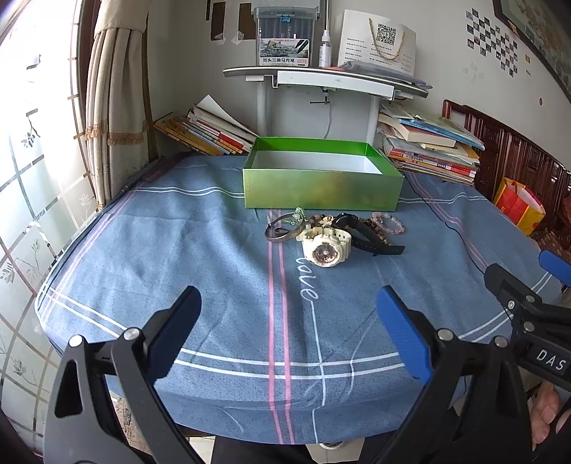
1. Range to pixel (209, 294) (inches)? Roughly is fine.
9
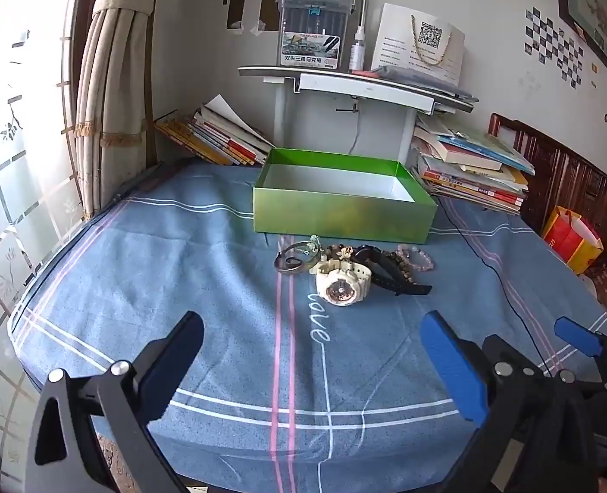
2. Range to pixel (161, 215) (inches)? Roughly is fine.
16
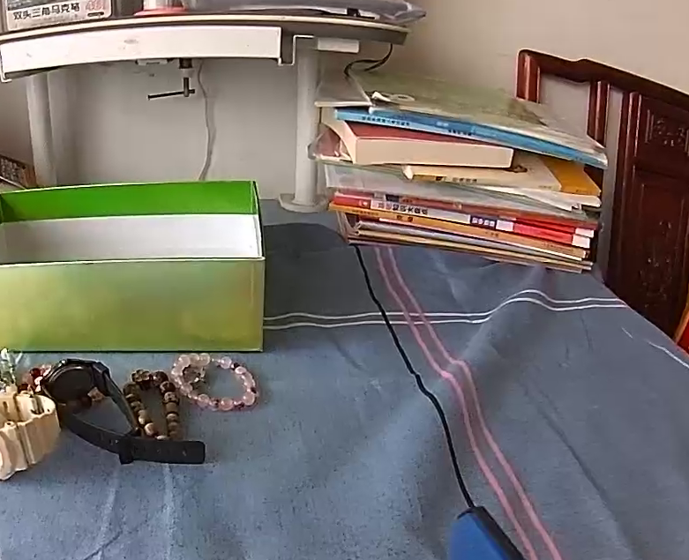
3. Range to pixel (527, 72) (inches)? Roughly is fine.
29
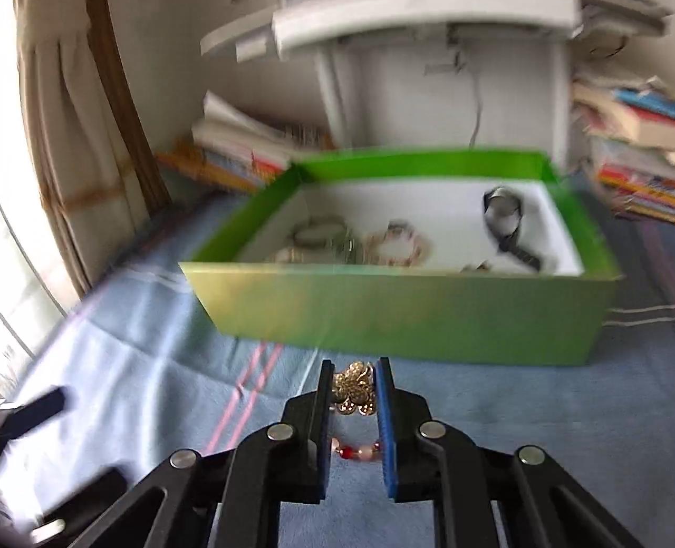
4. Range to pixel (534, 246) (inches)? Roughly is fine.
10
